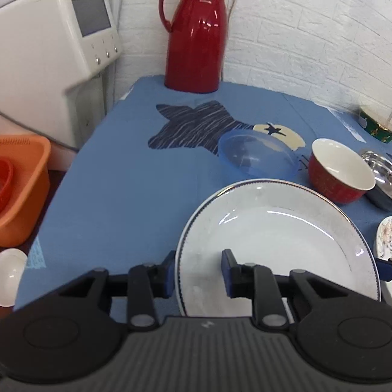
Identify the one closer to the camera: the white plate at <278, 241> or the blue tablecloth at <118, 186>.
white plate
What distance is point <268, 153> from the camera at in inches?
11.5
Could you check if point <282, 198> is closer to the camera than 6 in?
no
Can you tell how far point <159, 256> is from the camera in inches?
7.8
